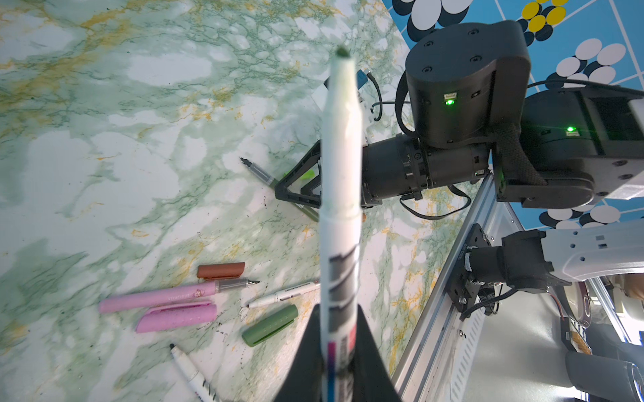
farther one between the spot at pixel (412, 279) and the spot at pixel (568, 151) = The spot at pixel (412, 279).
